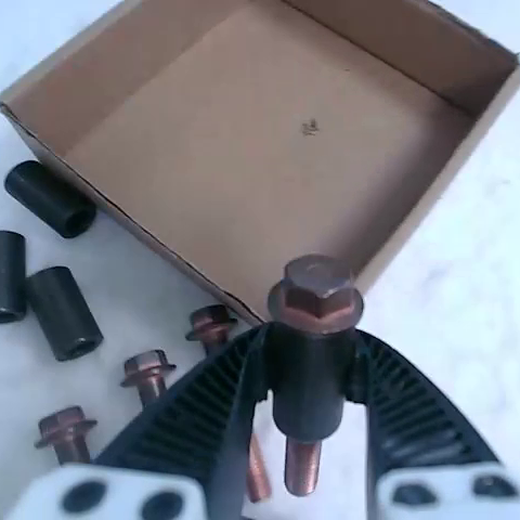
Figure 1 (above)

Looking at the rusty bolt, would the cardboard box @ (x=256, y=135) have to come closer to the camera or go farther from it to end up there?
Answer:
Closer
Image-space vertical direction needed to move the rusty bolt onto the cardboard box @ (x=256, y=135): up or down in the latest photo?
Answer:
Up
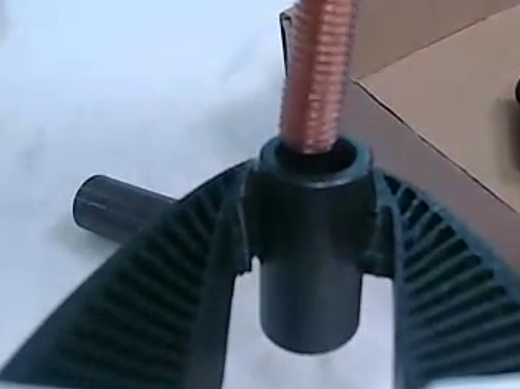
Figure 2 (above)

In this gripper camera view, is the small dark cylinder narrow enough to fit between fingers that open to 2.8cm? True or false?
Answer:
True
